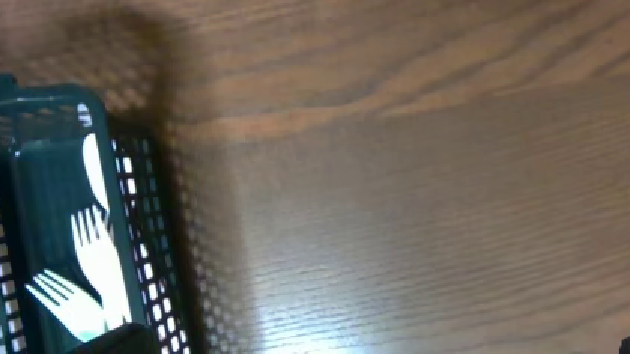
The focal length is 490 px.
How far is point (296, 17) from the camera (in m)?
0.320
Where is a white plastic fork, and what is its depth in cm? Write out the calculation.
Pixel: (66, 302)
Edge pixels: (57, 317), (82, 291)
Apparent size = √((82 − 57)² + (317 − 291)²) = 36 px
Real size ≈ 2.4 cm
Distance from the camera = focal length × real size ÷ apparent size = 490 × 2.4 ÷ 36 = 32.7 cm
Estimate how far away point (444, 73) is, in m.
0.321
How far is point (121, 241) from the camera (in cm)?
24.1
